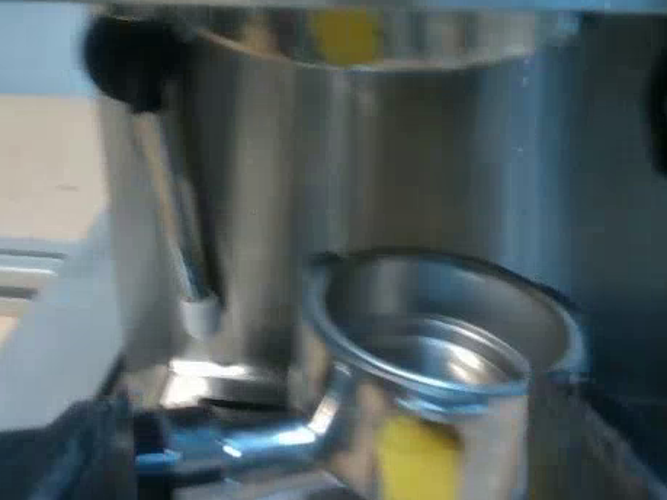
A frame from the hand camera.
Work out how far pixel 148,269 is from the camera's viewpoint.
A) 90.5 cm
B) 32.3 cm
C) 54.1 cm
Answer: B) 32.3 cm
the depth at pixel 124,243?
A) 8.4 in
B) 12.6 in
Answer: B) 12.6 in
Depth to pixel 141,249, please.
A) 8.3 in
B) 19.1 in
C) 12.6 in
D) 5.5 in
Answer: C) 12.6 in
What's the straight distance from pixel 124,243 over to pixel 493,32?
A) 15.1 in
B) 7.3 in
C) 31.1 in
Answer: B) 7.3 in
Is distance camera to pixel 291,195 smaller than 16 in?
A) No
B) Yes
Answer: B) Yes
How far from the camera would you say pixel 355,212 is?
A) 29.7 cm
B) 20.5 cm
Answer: A) 29.7 cm
